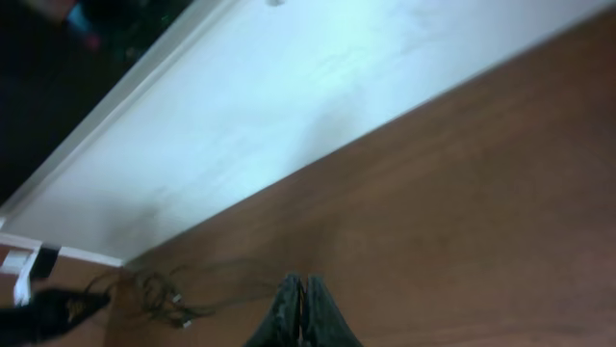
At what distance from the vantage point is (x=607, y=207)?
38.0 centimetres

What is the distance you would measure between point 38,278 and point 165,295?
1.537ft

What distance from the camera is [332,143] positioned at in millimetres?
694

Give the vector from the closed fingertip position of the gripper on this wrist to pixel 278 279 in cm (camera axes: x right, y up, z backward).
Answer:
(-5.5, -18.4, -55.0)

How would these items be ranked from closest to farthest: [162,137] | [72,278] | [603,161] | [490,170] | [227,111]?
[603,161] → [490,170] → [227,111] → [162,137] → [72,278]

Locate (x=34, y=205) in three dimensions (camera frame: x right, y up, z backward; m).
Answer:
(-0.684, -0.083, -0.780)

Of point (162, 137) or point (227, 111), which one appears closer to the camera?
point (227, 111)

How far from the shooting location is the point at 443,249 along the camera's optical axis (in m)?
0.476

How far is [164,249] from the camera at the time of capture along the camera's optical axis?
3.205ft

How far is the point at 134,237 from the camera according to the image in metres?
0.969

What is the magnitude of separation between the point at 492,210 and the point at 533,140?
4.89 inches

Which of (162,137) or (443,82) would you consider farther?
(162,137)

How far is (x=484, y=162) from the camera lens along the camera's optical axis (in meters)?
0.494

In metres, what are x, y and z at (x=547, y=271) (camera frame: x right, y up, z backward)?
(0.304, -0.124, -0.389)

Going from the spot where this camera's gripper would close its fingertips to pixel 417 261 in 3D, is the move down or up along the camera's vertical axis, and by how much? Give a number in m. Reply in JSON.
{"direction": "down", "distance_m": 0.105}

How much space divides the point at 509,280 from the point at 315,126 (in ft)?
1.374

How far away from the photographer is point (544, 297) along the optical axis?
0.379 m

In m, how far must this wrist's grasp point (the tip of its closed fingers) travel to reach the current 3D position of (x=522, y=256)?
0.435

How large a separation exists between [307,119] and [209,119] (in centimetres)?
19.1

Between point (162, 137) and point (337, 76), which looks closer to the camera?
point (337, 76)

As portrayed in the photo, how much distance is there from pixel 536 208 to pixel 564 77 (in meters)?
0.217

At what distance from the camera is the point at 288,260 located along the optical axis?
0.652m

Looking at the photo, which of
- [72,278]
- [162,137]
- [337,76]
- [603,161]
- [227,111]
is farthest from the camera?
[72,278]

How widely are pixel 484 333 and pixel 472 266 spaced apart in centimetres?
8.5

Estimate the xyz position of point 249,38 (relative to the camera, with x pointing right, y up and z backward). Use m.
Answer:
(-0.085, 0.205, -0.475)

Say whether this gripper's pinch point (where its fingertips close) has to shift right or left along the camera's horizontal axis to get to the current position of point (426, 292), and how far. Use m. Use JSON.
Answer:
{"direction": "right", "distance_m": 0.181}

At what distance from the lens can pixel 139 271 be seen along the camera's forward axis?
1.014m
